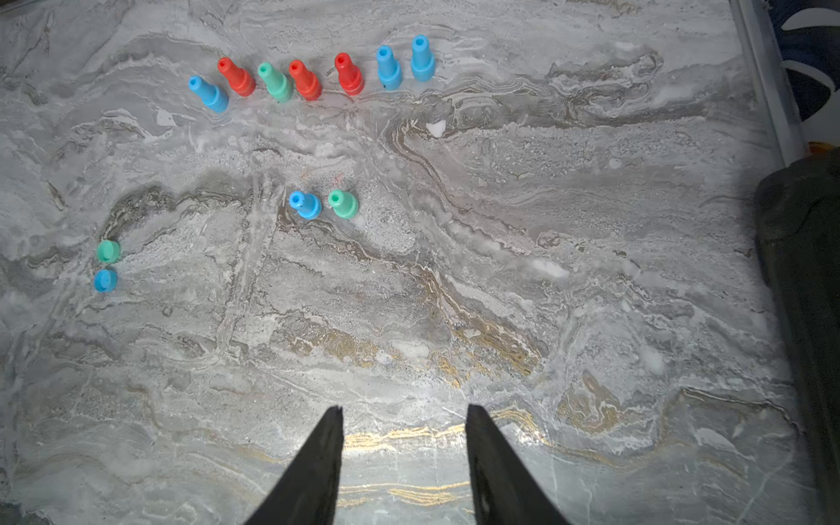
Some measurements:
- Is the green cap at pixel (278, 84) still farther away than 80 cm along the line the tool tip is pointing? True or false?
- false
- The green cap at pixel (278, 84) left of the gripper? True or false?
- true
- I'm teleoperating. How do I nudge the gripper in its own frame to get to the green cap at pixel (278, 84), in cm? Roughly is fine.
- The TCP reaches the green cap at pixel (278, 84) after a tool-frame translation of 15 cm left, 10 cm up and 32 cm forward.
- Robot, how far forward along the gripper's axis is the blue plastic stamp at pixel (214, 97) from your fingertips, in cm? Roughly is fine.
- Close to 33 cm.
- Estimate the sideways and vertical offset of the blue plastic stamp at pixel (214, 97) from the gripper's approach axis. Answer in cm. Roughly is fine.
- The gripper should go 24 cm left and 9 cm up.
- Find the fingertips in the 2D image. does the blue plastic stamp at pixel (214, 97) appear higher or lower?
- In the 2D image, the blue plastic stamp at pixel (214, 97) appears higher than the fingertips.
